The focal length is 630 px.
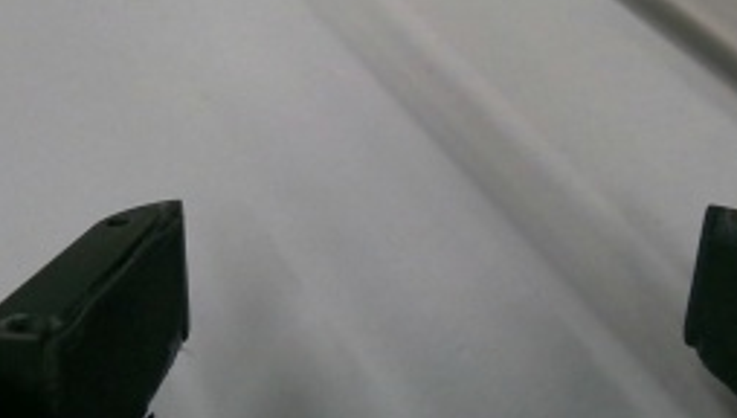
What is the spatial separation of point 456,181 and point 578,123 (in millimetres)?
33

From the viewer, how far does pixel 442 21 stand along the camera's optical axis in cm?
16.1

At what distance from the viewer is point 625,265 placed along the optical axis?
5.02 inches

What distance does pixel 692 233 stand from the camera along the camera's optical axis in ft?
0.43

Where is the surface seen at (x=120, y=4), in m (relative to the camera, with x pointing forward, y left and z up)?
(0.167, 0.066, 0.055)

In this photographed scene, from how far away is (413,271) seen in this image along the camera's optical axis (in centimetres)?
12.8

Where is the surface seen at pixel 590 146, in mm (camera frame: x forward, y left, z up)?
(141, -50, 14)

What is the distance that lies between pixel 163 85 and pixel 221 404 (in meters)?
0.08

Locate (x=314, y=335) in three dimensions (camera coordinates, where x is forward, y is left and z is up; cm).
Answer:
(12.2, 1.0, -2.4)

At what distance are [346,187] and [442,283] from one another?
0.03m

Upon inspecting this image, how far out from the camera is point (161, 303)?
84mm

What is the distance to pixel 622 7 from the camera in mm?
162

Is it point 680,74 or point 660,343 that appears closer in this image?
point 660,343

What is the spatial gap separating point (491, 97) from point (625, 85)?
0.107 feet

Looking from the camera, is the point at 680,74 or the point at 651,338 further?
the point at 680,74

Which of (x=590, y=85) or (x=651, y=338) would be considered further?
(x=590, y=85)

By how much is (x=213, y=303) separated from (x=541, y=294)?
0.213 feet

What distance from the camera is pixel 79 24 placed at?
163 mm

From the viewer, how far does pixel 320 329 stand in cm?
12.3

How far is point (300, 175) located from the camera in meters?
0.14
